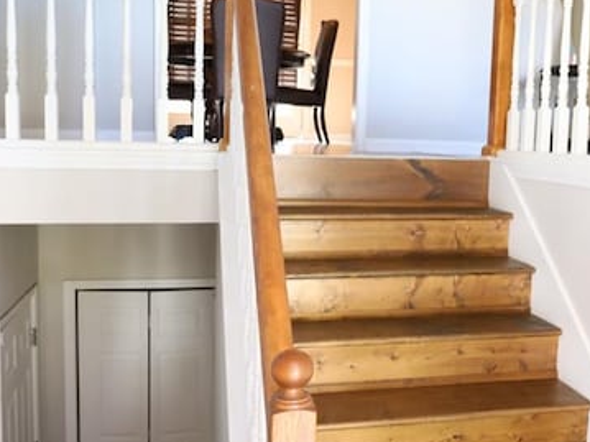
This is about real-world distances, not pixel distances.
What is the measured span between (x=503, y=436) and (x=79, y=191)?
5.87 ft

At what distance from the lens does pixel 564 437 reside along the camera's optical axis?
220 cm

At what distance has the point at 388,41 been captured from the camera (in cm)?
447

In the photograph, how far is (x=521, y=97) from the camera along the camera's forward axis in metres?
4.48

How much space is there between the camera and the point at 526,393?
2271 mm

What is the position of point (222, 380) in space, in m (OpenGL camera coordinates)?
(-0.27, -0.60, -2.73)

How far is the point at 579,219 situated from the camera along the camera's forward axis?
2315mm

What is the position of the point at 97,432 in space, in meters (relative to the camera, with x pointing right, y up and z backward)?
(-1.24, -1.34, -4.69)

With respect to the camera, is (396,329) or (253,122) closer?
(253,122)

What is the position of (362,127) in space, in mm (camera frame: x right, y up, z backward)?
(438, 605, -4543)

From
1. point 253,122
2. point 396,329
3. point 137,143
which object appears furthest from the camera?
point 137,143

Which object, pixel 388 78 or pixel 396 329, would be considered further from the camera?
pixel 388 78

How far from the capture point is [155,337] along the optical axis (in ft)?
15.4

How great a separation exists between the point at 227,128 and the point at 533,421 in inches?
57.8

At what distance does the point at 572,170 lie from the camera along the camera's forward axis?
7.66 ft

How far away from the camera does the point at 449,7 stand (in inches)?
176

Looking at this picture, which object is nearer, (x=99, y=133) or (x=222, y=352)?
(x=222, y=352)

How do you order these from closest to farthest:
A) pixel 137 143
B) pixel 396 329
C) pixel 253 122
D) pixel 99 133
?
pixel 253 122 → pixel 396 329 → pixel 137 143 → pixel 99 133

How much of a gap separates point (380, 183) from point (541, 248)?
0.75 metres

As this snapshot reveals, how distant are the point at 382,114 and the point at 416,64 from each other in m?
0.39

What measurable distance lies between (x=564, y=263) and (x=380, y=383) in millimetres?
776

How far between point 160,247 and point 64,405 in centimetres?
113

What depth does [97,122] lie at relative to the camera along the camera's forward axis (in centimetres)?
415
